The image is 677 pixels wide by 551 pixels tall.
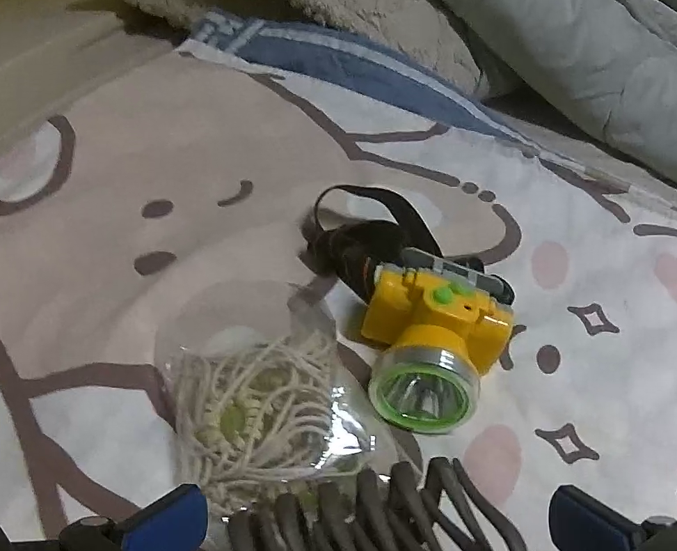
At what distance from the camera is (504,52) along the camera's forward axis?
52.4cm

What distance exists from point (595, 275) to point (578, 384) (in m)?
0.101

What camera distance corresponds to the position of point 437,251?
30.9 centimetres

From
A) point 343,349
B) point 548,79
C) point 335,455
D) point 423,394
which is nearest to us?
point 335,455

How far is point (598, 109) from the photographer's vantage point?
1.685ft

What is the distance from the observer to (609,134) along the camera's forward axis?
0.529m

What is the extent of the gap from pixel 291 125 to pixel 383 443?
270 mm

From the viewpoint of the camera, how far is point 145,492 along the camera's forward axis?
18.4 centimetres

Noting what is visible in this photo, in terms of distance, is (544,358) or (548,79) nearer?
(544,358)

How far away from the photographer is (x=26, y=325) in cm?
22.4

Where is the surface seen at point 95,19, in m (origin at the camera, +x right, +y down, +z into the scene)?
(-0.297, -0.325, 0.535)

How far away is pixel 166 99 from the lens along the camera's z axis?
0.387m

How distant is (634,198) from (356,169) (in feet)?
0.752

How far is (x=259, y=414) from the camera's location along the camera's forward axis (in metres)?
0.198

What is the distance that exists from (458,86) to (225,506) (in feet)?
1.505

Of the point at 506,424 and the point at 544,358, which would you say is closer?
the point at 506,424

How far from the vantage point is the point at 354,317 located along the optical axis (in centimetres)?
28.2

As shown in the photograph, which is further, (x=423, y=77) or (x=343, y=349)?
(x=423, y=77)

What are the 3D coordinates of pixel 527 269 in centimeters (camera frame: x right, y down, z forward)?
(12.5, -0.7, 33.3)

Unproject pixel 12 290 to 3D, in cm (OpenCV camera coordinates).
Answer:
(-17.1, 0.0, 23.6)

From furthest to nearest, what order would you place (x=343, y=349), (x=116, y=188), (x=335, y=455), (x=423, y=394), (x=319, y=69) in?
(x=319, y=69) > (x=116, y=188) > (x=343, y=349) > (x=423, y=394) > (x=335, y=455)

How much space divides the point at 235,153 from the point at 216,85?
0.318 ft

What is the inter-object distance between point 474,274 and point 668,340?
0.513 feet
